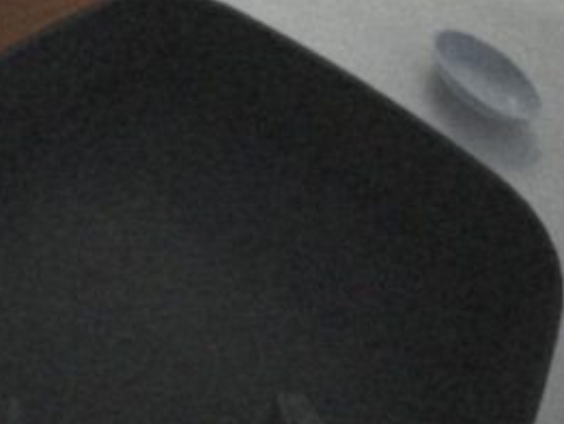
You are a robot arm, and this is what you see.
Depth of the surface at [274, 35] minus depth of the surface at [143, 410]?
5 cm.
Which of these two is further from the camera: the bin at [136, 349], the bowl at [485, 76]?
The bowl.
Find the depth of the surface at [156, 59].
24 cm.
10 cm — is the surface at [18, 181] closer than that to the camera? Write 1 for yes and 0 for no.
0
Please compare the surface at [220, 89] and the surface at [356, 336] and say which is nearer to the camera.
The surface at [356, 336].
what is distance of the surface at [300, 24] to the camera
34 cm.
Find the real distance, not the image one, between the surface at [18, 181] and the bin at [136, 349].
9 cm.
